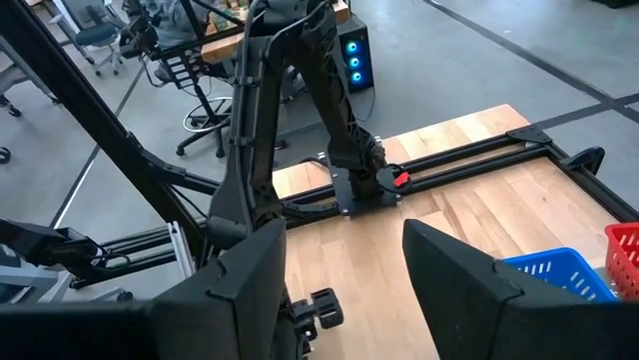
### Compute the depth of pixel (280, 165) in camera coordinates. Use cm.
about 207.0 centimetres

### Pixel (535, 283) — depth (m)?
about 0.064 metres

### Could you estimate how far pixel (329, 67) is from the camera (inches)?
about 16.1 inches

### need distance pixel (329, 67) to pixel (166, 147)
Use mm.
about 2522 millimetres

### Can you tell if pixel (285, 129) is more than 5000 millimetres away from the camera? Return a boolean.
false

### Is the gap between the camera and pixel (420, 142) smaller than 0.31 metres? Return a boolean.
false

